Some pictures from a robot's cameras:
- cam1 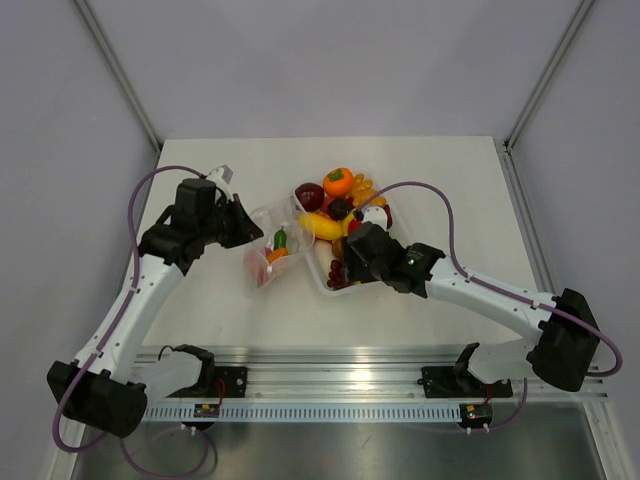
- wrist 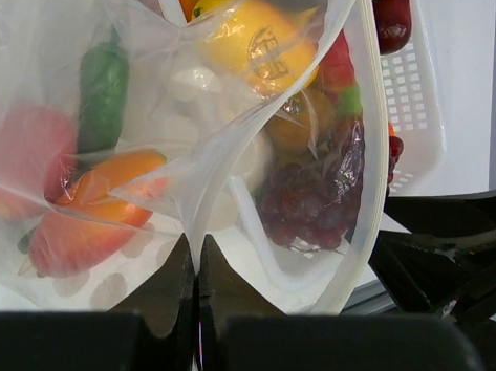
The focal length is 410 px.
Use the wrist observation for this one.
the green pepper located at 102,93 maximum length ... 81 mm
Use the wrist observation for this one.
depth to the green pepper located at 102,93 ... 287 mm
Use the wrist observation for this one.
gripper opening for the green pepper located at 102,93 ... 33 mm
